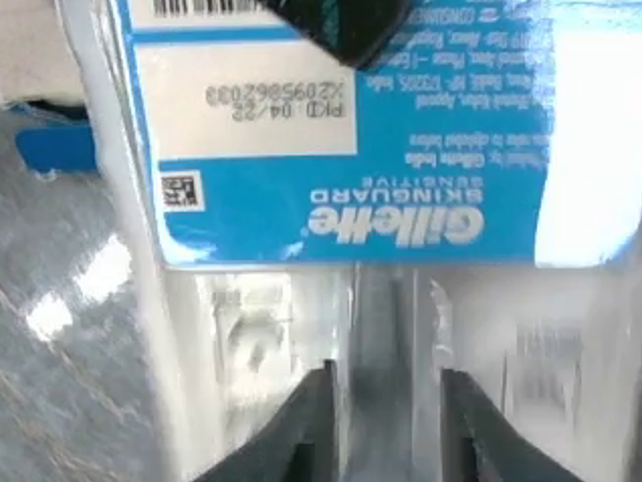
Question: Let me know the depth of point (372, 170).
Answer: Close to 0.128 m.

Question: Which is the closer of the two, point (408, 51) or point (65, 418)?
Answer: It's point (408, 51).

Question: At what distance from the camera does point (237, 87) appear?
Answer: Roughly 0.126 m from the viewpoint.

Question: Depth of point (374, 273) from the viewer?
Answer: About 0.140 m from the camera.

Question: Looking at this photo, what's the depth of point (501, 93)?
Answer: It's 0.123 m away.

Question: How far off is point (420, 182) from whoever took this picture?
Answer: About 0.128 m.

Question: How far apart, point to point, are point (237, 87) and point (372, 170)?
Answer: The distance is about 0.025 m.

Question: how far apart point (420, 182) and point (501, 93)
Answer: It comes to 0.019 m.

